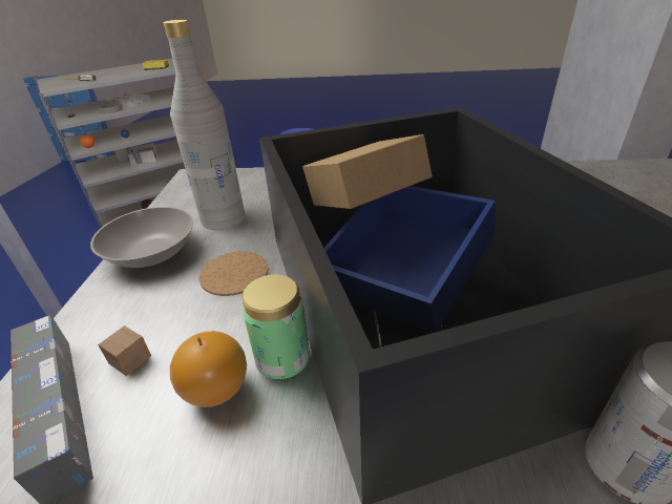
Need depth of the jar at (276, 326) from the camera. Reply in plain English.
388mm.
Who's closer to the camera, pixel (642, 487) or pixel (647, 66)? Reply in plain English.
The nearer one is pixel (642, 487).
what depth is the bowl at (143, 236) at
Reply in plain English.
About 668mm from the camera.
